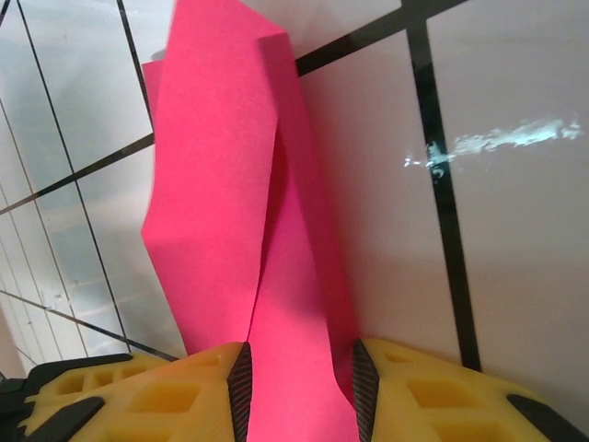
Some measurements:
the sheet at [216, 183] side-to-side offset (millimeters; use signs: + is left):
+26
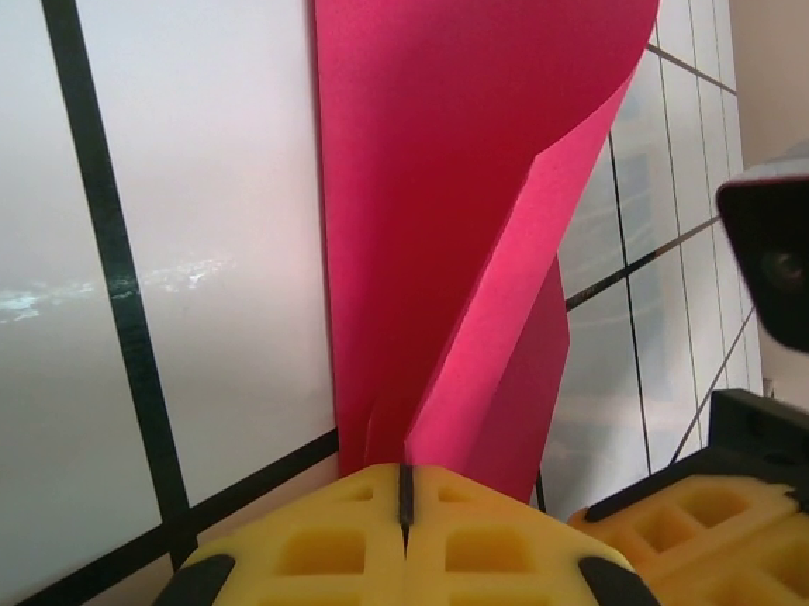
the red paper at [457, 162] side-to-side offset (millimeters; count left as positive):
-10
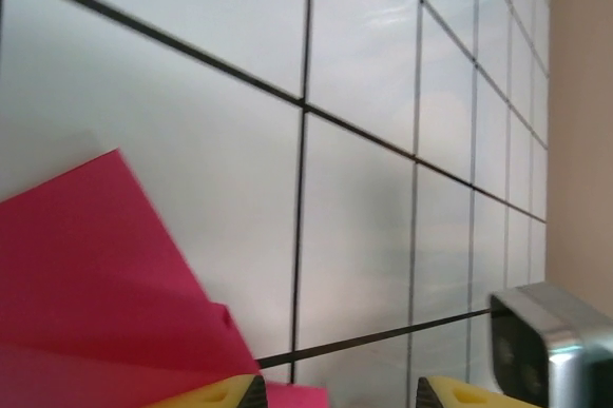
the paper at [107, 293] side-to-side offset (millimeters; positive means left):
+60
